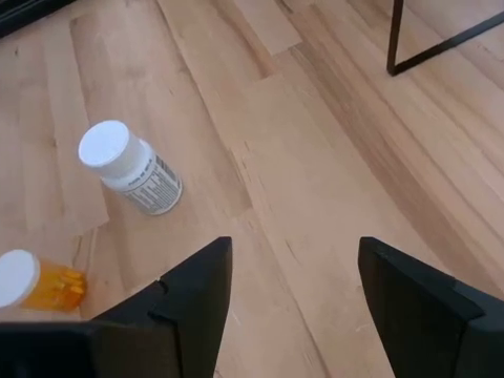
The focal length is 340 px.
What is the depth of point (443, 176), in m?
0.294
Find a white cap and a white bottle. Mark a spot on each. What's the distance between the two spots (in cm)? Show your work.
White cap: pixel (12, 276), depth ≈ 26.4 cm
White bottle: pixel (117, 153), depth ≈ 25.8 cm
Gap across the image ≈ 12.7 cm
Depth gap = 26.4 - 25.8 = 0.6 cm
Straight-line distance = √(gap across the image² + depth gap²) = √(12.7² + 0.6²) = 12.7 cm
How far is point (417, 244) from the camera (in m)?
0.276
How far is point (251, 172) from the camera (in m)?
0.337
